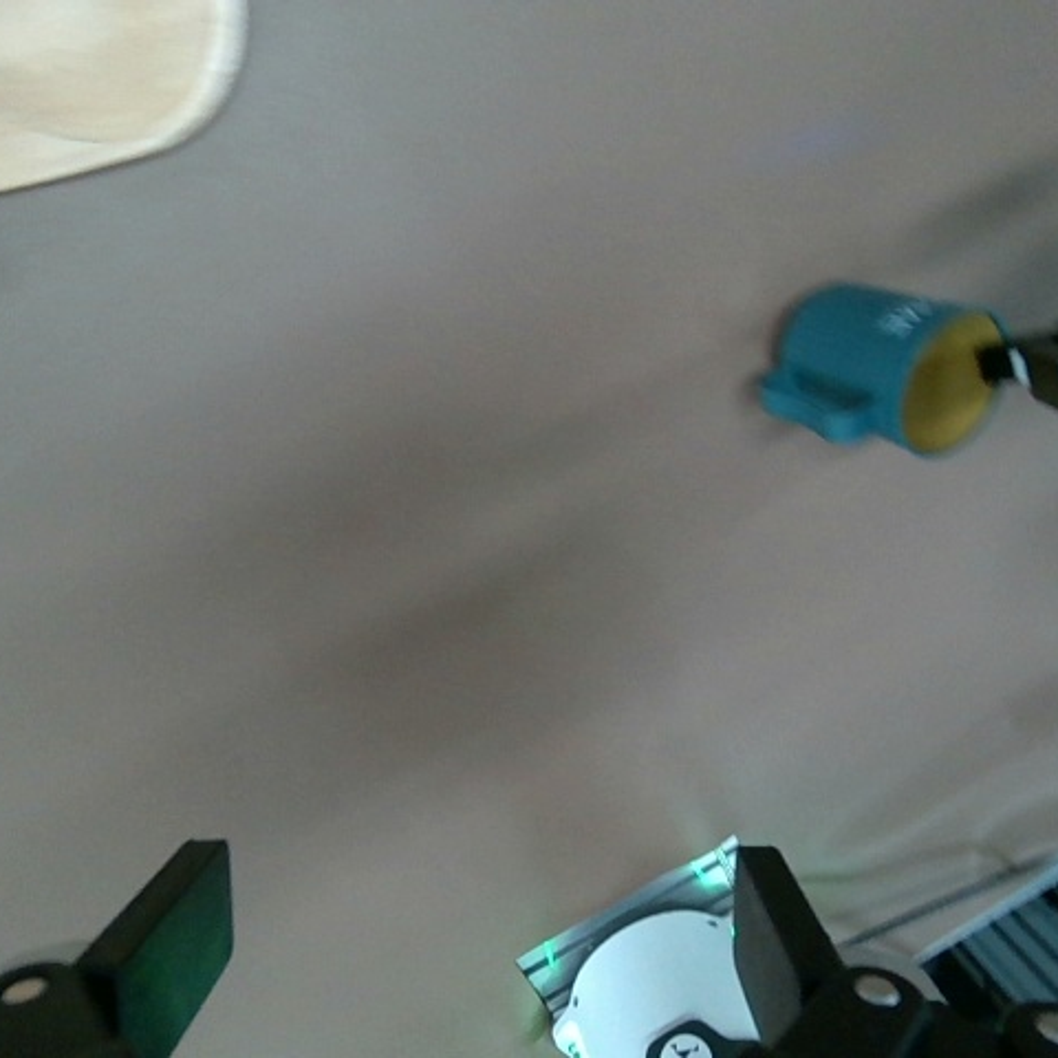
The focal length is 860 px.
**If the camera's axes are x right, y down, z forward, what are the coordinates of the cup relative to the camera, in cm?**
(17.2, -9.1, 43.9)

